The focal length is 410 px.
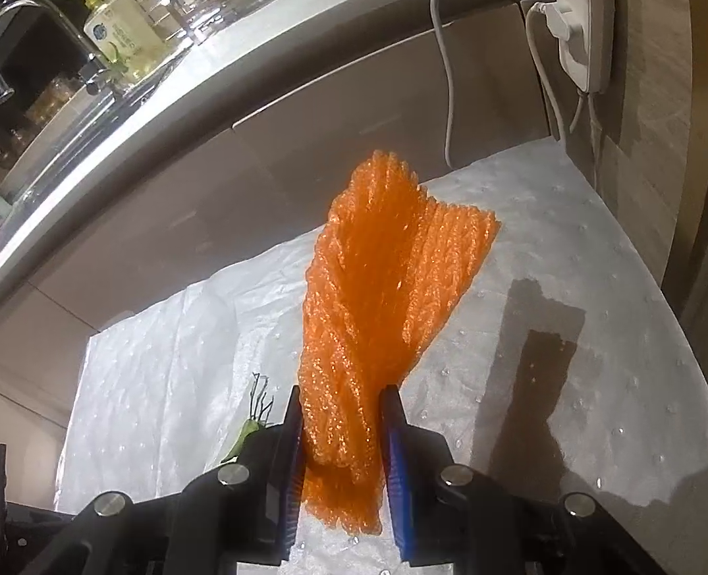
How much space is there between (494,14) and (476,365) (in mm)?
293

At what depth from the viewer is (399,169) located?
6.18 inches

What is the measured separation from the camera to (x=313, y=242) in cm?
35.0

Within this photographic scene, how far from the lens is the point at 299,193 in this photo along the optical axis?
1.405 feet

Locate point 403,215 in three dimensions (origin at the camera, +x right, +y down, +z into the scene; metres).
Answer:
(0.018, -0.027, 0.149)

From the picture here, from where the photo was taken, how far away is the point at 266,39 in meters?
0.30

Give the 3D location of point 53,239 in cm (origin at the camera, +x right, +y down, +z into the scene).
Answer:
(-40.7, -6.8, 44.0)

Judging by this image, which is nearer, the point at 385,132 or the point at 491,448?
the point at 491,448

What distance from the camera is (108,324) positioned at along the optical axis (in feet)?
1.94

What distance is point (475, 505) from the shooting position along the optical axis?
6.6cm

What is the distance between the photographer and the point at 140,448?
0.30 m

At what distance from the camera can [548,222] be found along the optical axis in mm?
255

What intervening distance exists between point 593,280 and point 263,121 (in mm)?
310

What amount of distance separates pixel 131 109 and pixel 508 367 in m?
0.92

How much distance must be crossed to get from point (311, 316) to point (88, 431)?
385mm

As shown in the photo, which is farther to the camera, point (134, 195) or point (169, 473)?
point (134, 195)

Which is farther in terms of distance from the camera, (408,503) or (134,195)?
(134,195)
